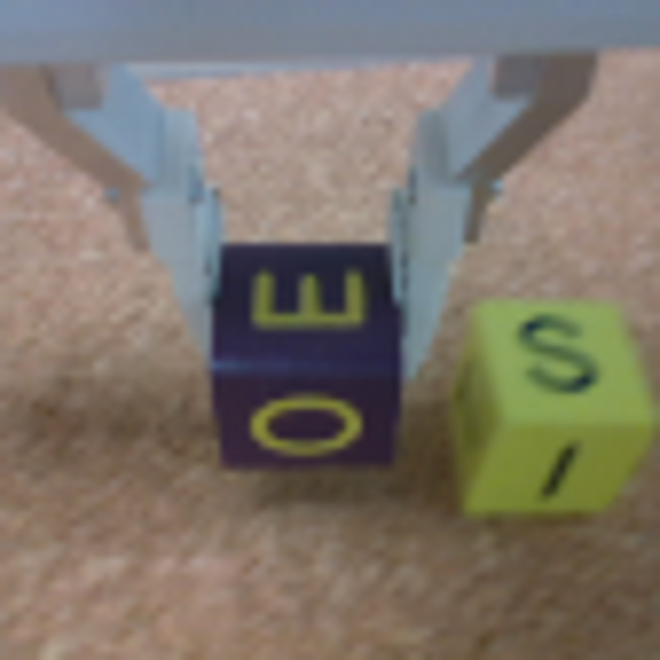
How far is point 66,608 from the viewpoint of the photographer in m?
0.168

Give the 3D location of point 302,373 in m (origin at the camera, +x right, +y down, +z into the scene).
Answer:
(-0.007, 0.008, 0.159)

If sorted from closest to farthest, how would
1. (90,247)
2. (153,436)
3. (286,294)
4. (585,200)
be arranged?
(286,294)
(153,436)
(90,247)
(585,200)

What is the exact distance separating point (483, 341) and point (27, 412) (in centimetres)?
10.9

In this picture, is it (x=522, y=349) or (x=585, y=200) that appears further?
(x=585, y=200)

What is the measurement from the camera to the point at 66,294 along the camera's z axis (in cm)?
22.6

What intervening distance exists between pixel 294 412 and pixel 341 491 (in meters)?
0.031

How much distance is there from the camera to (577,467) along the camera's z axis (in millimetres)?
177

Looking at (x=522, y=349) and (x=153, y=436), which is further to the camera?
(x=153, y=436)

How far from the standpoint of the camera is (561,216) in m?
0.265

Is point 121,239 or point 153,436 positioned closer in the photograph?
point 153,436

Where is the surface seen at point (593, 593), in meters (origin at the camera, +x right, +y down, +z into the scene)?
(0.055, 0.056, 0.178)

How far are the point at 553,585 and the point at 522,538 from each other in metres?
0.012

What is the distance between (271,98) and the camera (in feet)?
0.984

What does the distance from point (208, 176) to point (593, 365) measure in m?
0.143

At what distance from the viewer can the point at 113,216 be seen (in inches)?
9.84

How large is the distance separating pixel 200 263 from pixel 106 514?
0.065 meters

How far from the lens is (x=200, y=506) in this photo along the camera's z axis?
0.185 m

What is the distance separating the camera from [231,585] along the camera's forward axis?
17.4 cm

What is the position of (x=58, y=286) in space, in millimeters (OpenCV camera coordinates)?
(-77, -12, 228)

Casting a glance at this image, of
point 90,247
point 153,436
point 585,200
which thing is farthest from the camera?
point 585,200

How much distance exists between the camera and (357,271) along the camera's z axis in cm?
17.2

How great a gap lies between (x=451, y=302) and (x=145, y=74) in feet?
0.498
